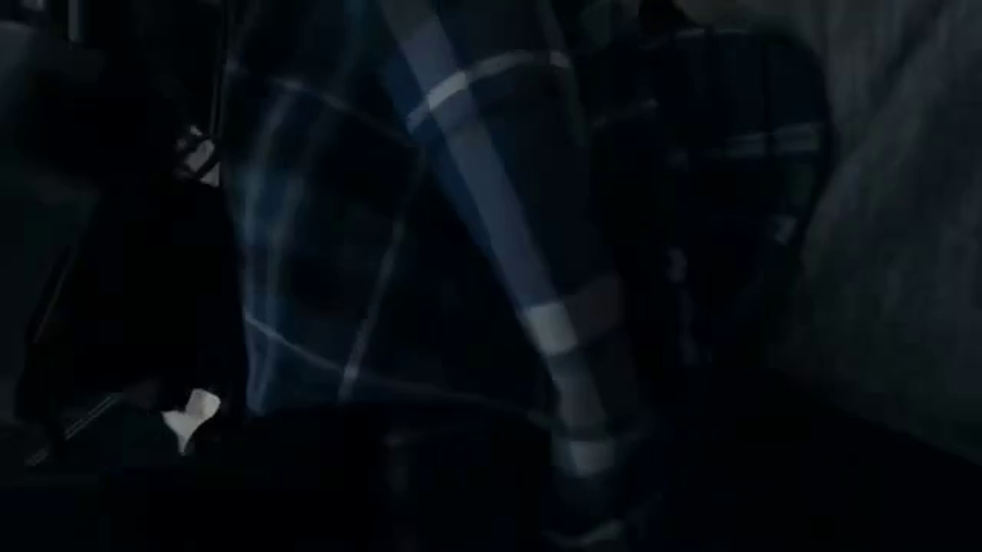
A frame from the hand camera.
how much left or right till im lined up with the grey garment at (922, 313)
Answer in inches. 3.2 right
